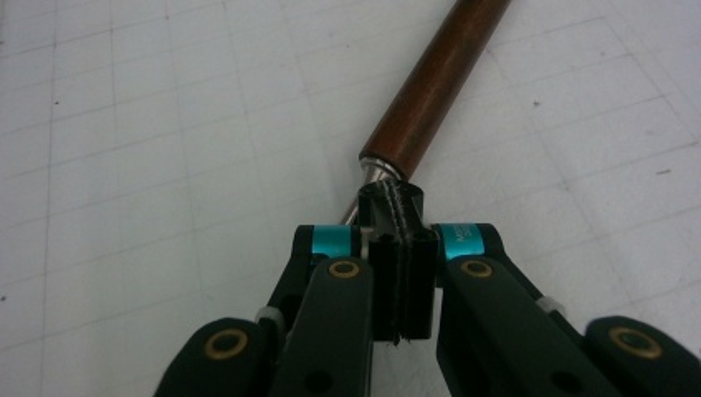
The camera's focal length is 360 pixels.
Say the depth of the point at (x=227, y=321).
61 millimeters
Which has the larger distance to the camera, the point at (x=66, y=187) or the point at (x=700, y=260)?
the point at (x=66, y=187)
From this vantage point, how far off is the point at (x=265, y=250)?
112 millimeters
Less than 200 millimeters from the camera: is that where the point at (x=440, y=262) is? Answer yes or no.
yes
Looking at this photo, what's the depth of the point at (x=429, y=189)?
116 millimeters
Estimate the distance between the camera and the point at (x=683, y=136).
118 millimeters
